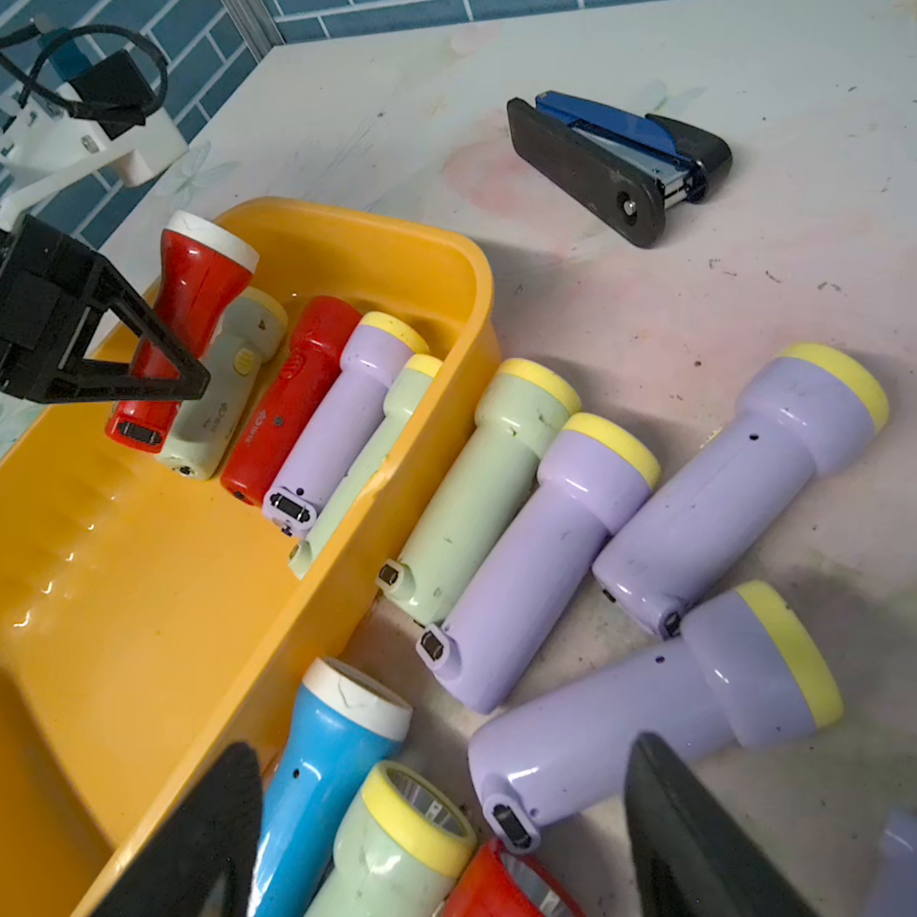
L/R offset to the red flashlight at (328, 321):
6.0 centimetres left
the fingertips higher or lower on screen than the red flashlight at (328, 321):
lower
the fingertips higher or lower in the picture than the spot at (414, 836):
higher
